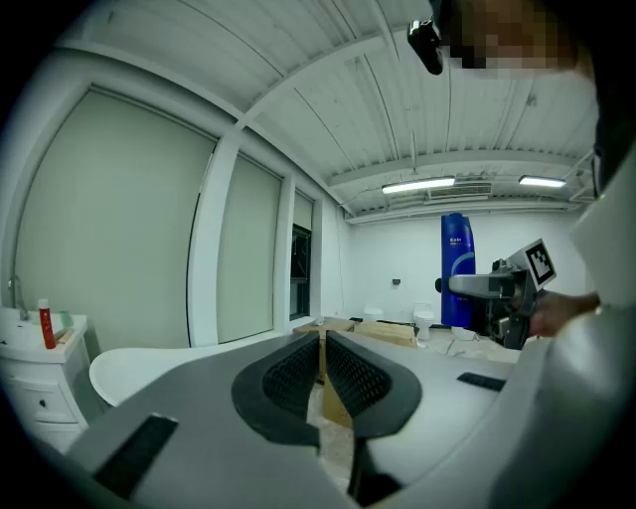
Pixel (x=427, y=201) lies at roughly 8.8 ft from the camera.
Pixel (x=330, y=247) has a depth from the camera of 9.7 ft.
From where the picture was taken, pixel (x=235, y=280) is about 4.9 ft away.
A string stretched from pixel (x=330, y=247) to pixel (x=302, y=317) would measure 4.7 ft.
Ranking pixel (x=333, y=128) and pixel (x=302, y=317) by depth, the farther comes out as pixel (x=302, y=317).
